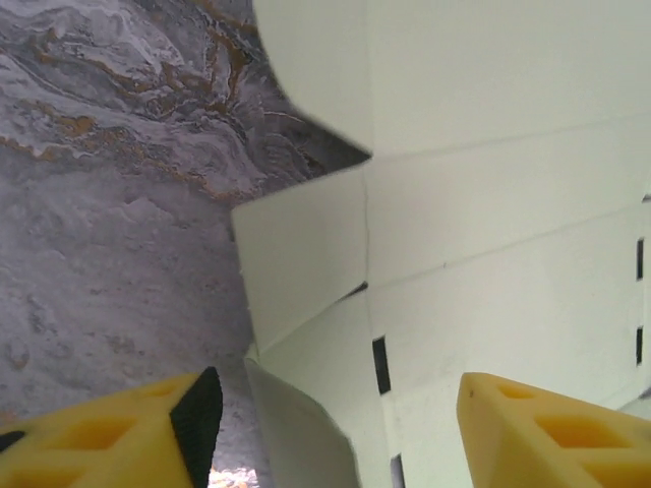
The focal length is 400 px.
[request] Which of the two, the spot at pixel (x=538, y=322) or the spot at pixel (x=213, y=71), is further from the camera? Answer in JSON.
[reply] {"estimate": "spot at pixel (x=538, y=322)"}
[request] How far back from the lens is the spot at pixel (x=120, y=172) in cm? Answer in JSON.
[reply] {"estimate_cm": 11.2}
[request] Would the spot at pixel (x=543, y=282) be more than 9.9 cm from the camera in this shot? Answer in JSON.
[reply] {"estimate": true}
